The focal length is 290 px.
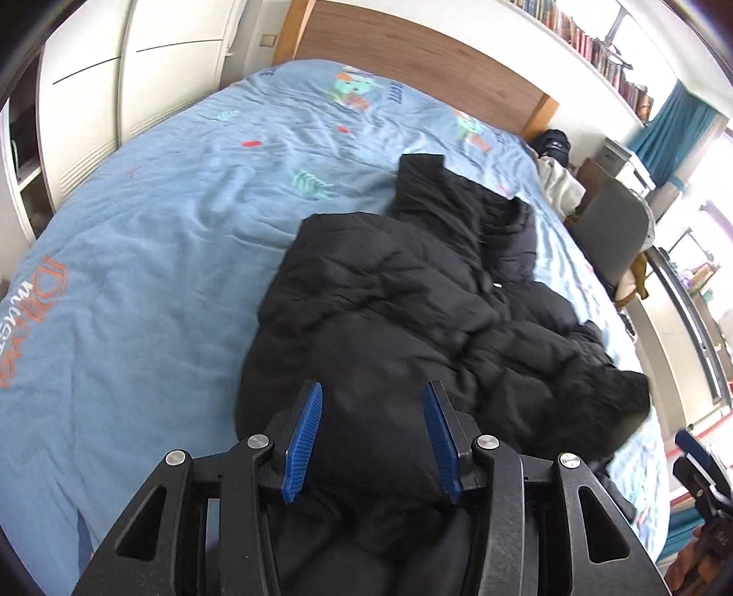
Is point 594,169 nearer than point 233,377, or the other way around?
point 233,377

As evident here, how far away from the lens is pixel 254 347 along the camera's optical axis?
20.9 centimetres

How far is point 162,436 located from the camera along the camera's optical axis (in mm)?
169

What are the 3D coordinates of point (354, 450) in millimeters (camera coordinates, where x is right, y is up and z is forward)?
(-8, -91, 154)

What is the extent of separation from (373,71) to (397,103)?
0.411m

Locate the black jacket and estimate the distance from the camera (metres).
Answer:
[412,294], 0.220 metres

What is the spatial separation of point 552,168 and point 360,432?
1.653m

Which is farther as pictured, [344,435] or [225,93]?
[225,93]

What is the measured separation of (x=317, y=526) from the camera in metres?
0.142

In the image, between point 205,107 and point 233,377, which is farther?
point 205,107

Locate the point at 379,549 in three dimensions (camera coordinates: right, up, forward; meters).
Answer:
(0.008, -0.170, 0.137)

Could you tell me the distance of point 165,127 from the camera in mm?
478

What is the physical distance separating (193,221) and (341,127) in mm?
559

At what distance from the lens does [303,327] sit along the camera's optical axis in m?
0.201

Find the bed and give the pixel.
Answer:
(149, 239)

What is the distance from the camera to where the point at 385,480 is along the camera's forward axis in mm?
153

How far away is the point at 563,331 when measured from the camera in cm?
35.4

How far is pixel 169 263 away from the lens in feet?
0.886

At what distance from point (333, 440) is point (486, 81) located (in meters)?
1.737
